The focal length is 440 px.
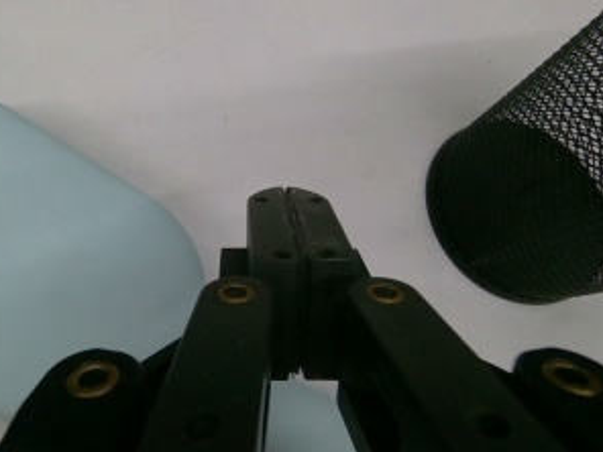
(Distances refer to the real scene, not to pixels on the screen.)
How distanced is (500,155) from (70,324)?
0.478ft

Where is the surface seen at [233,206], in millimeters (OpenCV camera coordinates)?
(-27, -8, 174)

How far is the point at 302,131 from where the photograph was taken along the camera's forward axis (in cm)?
19.3

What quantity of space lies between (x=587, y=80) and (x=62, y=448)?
141mm

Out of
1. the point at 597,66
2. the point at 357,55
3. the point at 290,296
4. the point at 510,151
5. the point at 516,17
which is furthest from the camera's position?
the point at 516,17

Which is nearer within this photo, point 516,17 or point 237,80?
point 237,80

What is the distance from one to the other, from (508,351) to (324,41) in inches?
6.17

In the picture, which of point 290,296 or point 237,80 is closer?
point 290,296

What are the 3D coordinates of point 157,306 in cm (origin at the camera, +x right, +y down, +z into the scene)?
(-4.1, 2.3, 12.2)

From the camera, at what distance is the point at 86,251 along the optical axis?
12.1cm

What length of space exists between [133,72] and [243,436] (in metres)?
0.173

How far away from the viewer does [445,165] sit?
18.8cm

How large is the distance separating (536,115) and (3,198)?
0.156m

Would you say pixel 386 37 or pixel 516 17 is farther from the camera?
pixel 516 17

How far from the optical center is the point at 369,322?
67 mm

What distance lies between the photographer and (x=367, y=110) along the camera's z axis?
20.4 cm

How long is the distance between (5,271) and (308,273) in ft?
0.294

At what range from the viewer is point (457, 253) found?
7.35 inches

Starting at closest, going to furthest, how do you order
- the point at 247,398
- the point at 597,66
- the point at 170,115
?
the point at 247,398 → the point at 597,66 → the point at 170,115

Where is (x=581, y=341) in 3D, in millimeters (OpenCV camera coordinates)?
(115, 48, 195)

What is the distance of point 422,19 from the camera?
0.230m

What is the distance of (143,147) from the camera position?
0.172m

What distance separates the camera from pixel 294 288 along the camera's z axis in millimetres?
77
